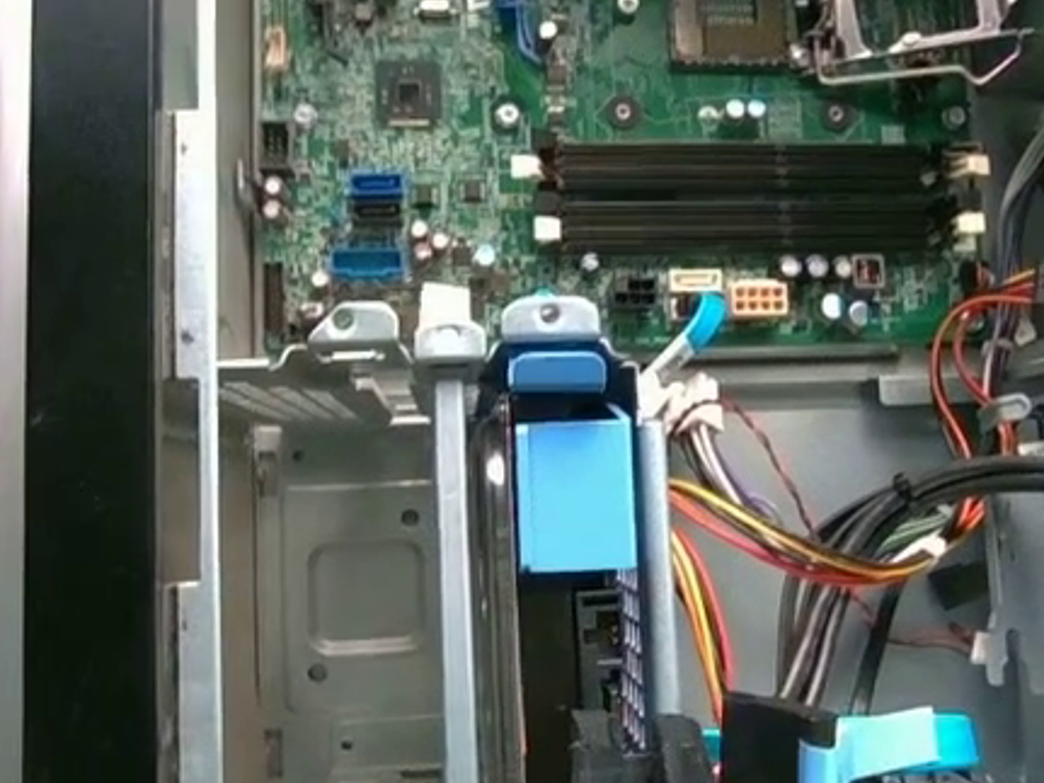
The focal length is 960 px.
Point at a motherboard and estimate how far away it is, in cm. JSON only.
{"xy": [551, 71], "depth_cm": 31.8}
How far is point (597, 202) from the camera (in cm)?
31.3
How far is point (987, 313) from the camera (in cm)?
32.6
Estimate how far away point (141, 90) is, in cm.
14.9
